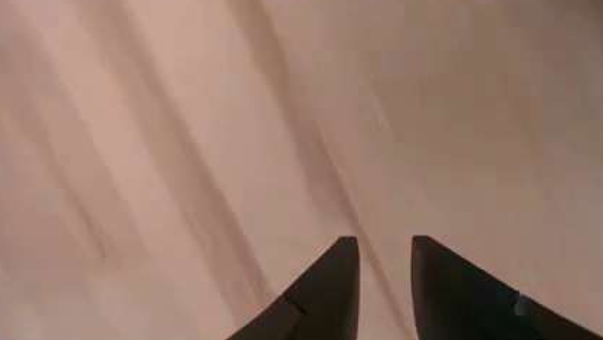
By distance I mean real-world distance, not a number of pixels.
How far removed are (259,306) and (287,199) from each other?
50 millimetres

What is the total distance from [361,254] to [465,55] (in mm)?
74

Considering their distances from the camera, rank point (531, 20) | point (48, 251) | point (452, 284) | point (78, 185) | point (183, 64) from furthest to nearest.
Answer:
1. point (48, 251)
2. point (78, 185)
3. point (183, 64)
4. point (531, 20)
5. point (452, 284)

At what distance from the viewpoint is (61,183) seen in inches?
8.30

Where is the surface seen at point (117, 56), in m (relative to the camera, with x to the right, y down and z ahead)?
(-0.067, -0.042, 0.178)

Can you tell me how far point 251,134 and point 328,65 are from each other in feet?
0.125

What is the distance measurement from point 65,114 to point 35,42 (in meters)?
0.029

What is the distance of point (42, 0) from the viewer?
18.4 centimetres

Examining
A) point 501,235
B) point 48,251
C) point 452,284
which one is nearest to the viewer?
point 452,284

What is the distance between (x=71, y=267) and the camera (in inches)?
8.88

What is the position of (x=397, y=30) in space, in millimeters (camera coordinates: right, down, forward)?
(28, -41, 135)

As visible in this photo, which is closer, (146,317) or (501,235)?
(501,235)

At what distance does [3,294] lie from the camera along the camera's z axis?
9.97 inches

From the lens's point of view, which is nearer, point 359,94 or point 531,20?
point 531,20

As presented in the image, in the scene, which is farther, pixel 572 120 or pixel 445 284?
pixel 572 120

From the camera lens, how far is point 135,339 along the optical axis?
22.3cm

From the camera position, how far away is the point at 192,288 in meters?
0.199

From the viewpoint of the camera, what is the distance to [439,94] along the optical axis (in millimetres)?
136

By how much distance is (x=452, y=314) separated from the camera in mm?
76

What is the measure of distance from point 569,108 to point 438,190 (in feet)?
0.145

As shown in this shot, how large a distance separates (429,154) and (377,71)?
0.030m

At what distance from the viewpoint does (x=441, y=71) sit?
13.3 cm

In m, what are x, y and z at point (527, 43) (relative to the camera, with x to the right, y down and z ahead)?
(0.062, -0.034, 0.122)
